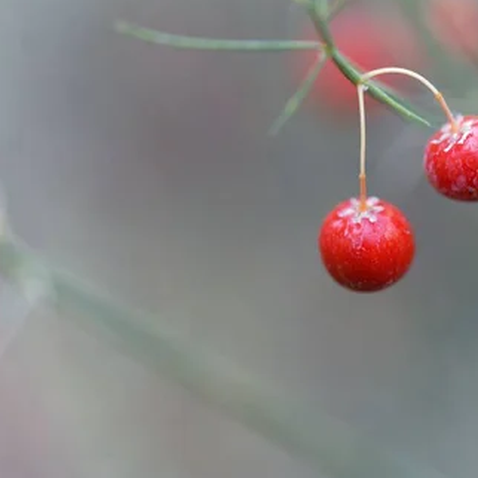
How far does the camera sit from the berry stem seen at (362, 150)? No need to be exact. The z-distance from the camera to the berry stem seen at (362, 150) is 9 cm.
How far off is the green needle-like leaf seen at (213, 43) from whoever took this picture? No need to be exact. The camera is separated from the green needle-like leaf seen at (213, 43) by 9 cm.
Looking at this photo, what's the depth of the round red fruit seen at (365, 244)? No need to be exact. Measured from the camera, the round red fruit seen at (365, 244) is 9 cm away.
